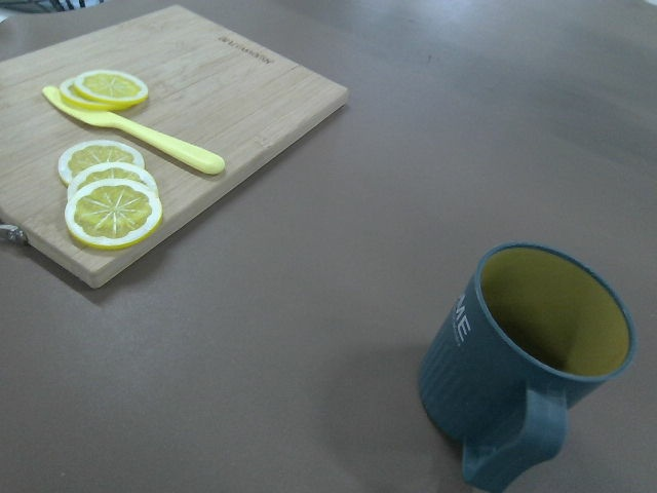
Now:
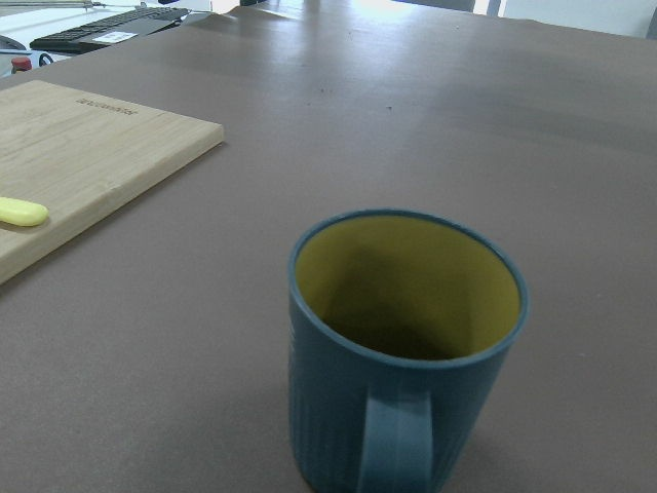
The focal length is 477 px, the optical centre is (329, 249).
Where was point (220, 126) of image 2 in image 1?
[346, 90]
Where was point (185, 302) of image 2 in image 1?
[332, 261]
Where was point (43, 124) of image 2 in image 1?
[195, 62]
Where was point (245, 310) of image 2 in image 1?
[379, 277]
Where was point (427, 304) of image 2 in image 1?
[542, 314]
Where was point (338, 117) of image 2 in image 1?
[444, 92]
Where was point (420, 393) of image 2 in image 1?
[559, 391]
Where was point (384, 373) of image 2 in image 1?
[543, 376]
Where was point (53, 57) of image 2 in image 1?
out of view
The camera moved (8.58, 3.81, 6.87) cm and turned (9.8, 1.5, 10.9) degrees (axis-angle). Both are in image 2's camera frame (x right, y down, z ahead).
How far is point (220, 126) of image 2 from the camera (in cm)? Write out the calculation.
Match in image 1: (346, 90)
Lens distortion: small
Corrected for the turn = (346, 90) rotated by (-9.8, -1.5, -10.9) degrees = (312, 177)
Parallax in x = 312 - 220 = 92 px
Pixels from centre = 312 - 329 = -17 px
Depth = (focal length * move right - pixels from centre * move ahead) / parallax = (477 * 8.58 - (-17) * 6.87) / 92 = (4092.66 - (-116.79)) / 92 = 4209.45 / 92 = 45.8 cm
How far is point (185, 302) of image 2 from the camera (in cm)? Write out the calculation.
Match in image 1: (332, 261)
Lens distortion: small
Corrected for the turn = (332, 261) rotated by (-9.8, -1.5, -10.9) degrees = (330, 344)
Parallax in x = 330 - 185 = 145 px
Pixels from centre = 330 - 329 = 1 px
Depth = (focal length * move right - pixels from centre * move ahead) / parallax = (477 * 8.58 - 1 * 6.87) / 145 = (4092.66 - 6.87) / 145 = 4085.79 / 145 = 28.2 cm
